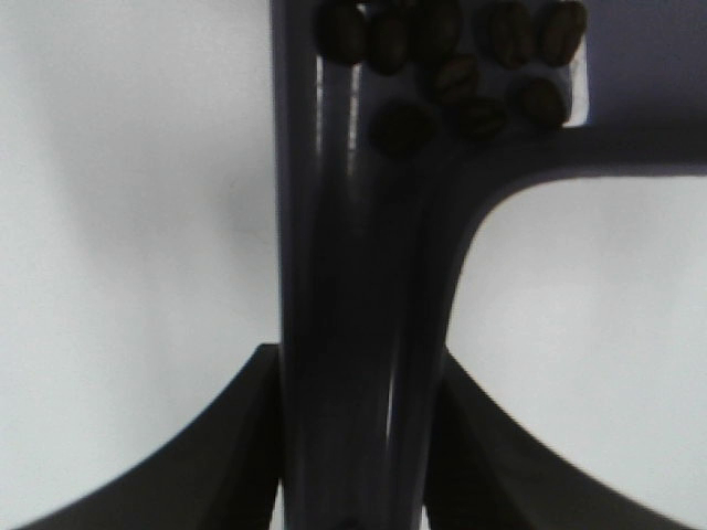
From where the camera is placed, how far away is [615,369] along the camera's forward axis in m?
0.199

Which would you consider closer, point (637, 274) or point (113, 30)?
point (113, 30)

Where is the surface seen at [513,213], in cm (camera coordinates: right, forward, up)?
(5.0, 16.9, 0.8)

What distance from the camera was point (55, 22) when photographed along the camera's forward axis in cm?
13.5

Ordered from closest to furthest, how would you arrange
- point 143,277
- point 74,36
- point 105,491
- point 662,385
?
point 105,491, point 74,36, point 143,277, point 662,385

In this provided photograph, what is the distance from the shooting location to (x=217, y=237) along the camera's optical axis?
163 mm

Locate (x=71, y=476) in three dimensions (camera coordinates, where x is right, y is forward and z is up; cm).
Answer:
(-10.0, 19.6, -8.4)

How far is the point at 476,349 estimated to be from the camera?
0.621 feet

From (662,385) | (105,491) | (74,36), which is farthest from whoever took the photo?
(662,385)

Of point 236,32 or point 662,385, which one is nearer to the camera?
point 236,32

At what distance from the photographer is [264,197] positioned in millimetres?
159

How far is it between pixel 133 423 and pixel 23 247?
0.071m

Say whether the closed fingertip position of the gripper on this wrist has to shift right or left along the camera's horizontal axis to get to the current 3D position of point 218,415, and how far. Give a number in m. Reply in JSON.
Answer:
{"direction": "left", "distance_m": 0.021}

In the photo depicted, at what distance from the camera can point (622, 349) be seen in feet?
0.639

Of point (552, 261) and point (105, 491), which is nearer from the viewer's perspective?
point (105, 491)

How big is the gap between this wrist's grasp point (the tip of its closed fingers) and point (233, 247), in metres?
0.064

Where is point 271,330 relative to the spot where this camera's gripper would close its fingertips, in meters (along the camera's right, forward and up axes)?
(-0.026, 0.058, 0.002)

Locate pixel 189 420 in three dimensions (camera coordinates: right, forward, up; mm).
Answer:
(-56, 191, -62)

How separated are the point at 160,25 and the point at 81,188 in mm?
50

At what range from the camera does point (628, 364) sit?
0.198m

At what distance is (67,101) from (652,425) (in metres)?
0.229

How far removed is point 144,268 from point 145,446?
71 millimetres

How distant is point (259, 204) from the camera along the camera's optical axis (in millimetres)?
160

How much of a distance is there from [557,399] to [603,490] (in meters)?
0.143

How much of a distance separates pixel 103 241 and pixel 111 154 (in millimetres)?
27

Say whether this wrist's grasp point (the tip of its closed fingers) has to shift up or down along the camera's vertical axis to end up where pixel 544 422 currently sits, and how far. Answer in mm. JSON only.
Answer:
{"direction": "down", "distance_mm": 37}

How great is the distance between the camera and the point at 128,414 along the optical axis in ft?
0.614
